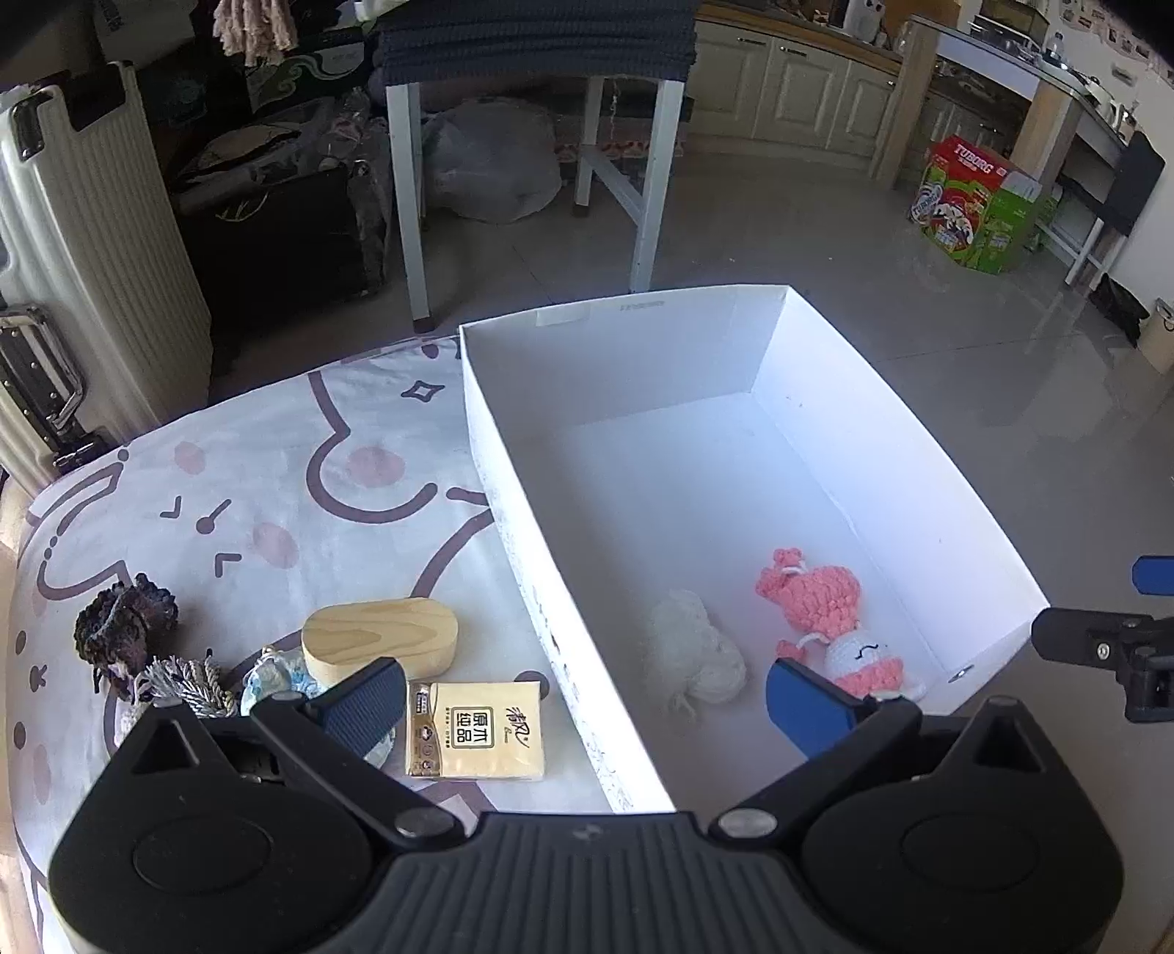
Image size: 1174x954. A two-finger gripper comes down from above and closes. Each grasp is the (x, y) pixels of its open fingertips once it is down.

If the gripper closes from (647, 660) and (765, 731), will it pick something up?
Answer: No

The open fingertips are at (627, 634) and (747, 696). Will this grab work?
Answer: Yes

